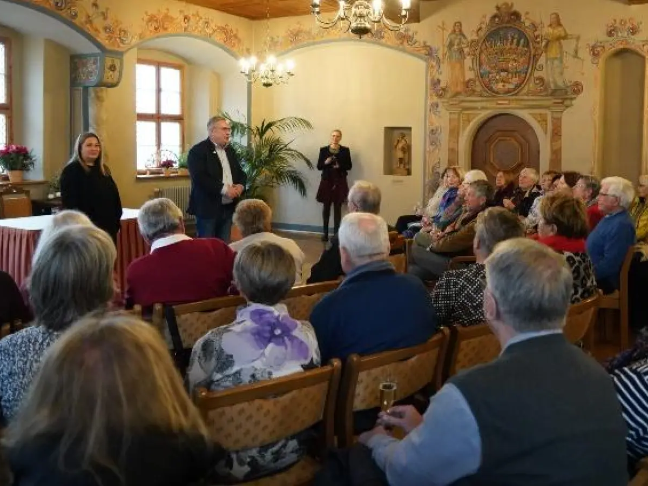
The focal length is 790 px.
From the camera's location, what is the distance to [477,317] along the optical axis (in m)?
3.26

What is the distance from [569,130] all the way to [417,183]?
2232mm

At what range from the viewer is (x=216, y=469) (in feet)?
7.58

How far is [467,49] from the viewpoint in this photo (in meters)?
10.5

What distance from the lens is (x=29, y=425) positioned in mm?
1391

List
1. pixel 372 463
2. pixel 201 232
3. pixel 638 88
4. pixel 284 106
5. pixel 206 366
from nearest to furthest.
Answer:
1. pixel 372 463
2. pixel 206 366
3. pixel 201 232
4. pixel 638 88
5. pixel 284 106

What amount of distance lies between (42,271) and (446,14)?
928cm

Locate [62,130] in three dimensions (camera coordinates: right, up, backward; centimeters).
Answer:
(-335, 143, -1016)

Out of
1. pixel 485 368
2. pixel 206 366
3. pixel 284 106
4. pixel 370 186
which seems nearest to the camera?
pixel 485 368

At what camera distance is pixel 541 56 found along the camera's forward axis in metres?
9.98

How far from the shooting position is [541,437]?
1.62m

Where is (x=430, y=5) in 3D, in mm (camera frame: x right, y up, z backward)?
(1444, 3221, -10738)

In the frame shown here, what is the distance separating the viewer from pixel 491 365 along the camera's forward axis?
66.4 inches

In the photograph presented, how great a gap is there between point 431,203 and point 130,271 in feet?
16.0

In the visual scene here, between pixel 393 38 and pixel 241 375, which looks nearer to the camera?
pixel 241 375

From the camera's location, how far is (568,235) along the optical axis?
4.34 meters

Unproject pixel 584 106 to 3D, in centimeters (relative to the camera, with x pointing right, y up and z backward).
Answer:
(323, 169, -983)

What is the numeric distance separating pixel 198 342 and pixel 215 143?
174 inches

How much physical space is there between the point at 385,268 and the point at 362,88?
29.1ft

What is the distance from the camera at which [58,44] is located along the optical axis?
990cm

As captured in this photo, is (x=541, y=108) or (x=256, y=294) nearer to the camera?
(x=256, y=294)

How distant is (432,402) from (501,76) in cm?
916

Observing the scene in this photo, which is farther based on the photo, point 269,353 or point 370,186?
point 370,186
